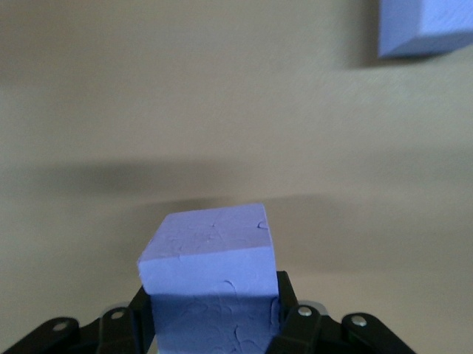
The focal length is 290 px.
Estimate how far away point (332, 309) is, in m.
0.273
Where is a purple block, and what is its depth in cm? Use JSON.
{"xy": [208, 265], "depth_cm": 11.7}
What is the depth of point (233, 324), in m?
0.123
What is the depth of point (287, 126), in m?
0.245
